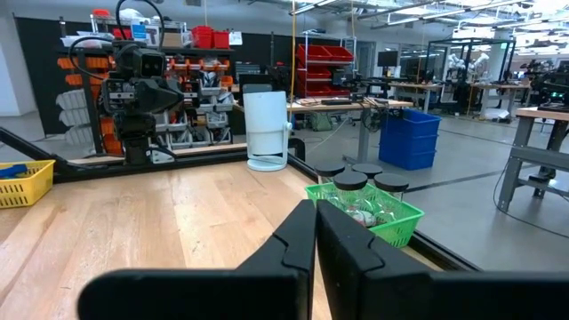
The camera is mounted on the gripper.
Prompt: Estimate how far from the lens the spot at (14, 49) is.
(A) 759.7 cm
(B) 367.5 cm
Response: (B)

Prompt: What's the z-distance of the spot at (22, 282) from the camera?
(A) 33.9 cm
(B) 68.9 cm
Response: (A)

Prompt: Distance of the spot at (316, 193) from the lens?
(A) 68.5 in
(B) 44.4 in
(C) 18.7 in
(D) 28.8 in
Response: (C)

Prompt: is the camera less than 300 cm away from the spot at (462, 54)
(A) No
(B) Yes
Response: (A)

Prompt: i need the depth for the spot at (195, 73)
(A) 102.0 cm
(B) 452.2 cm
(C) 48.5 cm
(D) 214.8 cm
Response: (D)

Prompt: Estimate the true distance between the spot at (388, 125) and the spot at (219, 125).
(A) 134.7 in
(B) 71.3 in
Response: (B)

